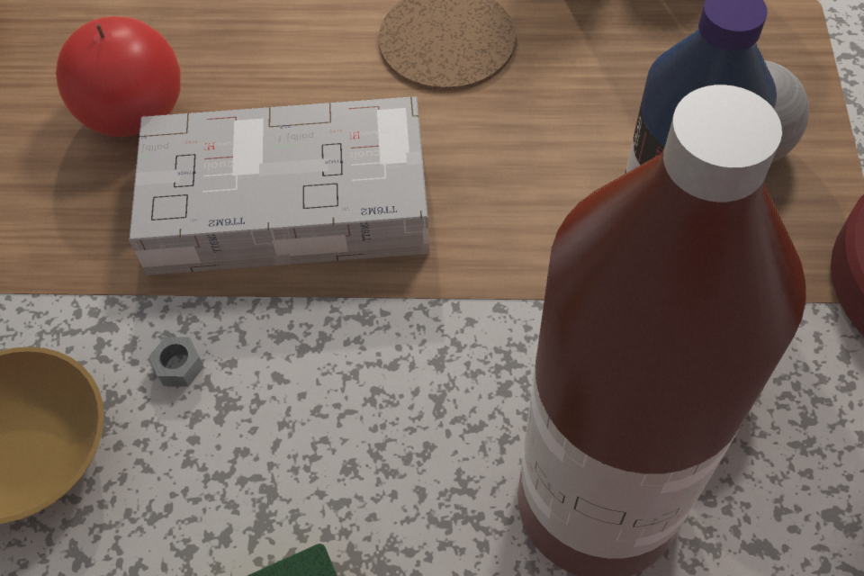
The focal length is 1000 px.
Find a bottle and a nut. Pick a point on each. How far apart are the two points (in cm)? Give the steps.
Bottle: pixel (657, 337), depth ≈ 31.9 cm
Nut: pixel (173, 350), depth ≈ 59.4 cm
Difference in the image plane ≈ 22.6 cm
Depth difference = 59.4 − 31.9 = 27.5 cm
Total distance = √(difference in the image plane² + depth difference²) = √(22.6² + 27.5²) = 35.6 cm
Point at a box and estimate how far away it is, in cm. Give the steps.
Position in the image: (279, 186)
Edge pixels: (133, 196), (423, 174)
Size in the image = √((423 − 133)² + (196 − 174)²) = 291 px
Real size ≈ 17.7 cm
Distance from the camera = focal length × real size / size in the image = 1000 × 17.7 / 291 = 60.8 cm
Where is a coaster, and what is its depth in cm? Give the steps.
Position in the image: (446, 42)
Edge pixels: (379, 45), (514, 45)
Size in the image = 514 − 379 = 135 px
Real size ≈ 9.7 cm
Distance from the camera = focal length × real size / size in the image = 1000 × 9.7 / 135 = 71.9 cm
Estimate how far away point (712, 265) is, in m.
0.302
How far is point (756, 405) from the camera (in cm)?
57.4
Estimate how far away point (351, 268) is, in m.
0.628
